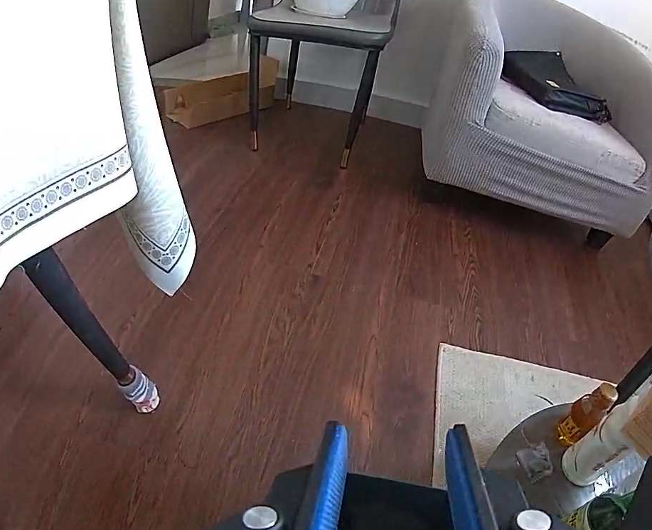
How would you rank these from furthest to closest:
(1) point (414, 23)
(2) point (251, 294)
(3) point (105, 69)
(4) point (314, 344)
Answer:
(1) point (414, 23) > (2) point (251, 294) > (4) point (314, 344) > (3) point (105, 69)

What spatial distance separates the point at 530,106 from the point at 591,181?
0.257 metres

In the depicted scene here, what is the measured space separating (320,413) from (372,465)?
12.6 centimetres

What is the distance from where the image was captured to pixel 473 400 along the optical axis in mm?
750

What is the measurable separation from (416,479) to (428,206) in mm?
799

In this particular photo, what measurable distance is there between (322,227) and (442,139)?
37.9 centimetres

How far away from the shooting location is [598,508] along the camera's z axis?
0.364m

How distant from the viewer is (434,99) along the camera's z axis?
45.73 inches

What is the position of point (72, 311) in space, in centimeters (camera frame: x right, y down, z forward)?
(-31.7, 4.6, 47.6)

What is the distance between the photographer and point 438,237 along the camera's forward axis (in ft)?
3.672

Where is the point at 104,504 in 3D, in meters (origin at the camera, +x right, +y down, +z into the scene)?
(-0.360, 0.345, 0.537)

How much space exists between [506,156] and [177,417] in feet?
3.080

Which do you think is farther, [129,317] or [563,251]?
[563,251]

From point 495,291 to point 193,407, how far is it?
720 mm

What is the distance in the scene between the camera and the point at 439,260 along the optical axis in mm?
1047

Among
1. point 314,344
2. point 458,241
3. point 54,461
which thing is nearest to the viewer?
point 54,461

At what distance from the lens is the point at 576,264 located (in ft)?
3.707

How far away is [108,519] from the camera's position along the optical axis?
0.521 metres

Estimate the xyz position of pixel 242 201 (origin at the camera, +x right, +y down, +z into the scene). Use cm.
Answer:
(-22.2, -16.9, 114.0)

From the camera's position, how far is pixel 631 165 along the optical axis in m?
0.938

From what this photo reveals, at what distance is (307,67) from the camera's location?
1.608 metres

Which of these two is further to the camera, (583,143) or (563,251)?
(563,251)

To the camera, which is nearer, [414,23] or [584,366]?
[584,366]
